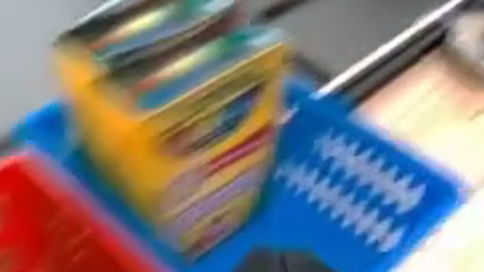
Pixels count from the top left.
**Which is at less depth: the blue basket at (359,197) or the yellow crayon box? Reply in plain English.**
Between the blue basket at (359,197) and the yellow crayon box, the one closer to the camera is the yellow crayon box.

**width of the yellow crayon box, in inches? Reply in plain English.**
To grasp the yellow crayon box, the gripper must open about 4.1 inches.

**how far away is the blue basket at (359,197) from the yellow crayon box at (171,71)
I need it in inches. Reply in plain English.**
The yellow crayon box at (171,71) and the blue basket at (359,197) are 4.4 inches apart.

